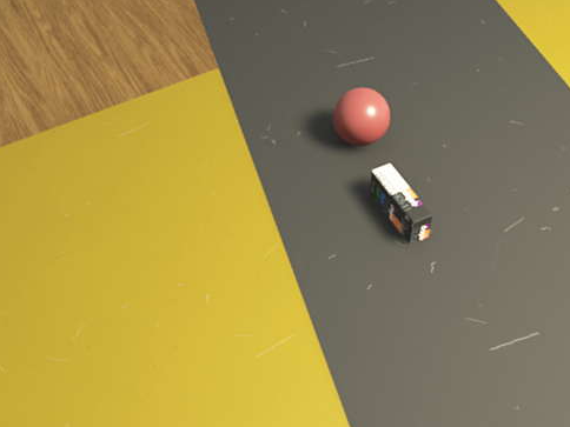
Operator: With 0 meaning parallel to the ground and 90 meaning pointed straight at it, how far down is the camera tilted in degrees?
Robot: around 49°
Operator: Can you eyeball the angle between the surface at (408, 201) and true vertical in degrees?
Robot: around 89°
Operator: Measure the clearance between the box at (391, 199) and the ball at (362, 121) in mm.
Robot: around 31 mm
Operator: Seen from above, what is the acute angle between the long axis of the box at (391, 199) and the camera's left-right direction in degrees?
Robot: around 65°
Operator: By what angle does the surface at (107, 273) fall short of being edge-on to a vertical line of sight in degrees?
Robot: around 90°
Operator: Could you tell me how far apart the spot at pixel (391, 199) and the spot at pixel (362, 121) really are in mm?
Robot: around 63 mm
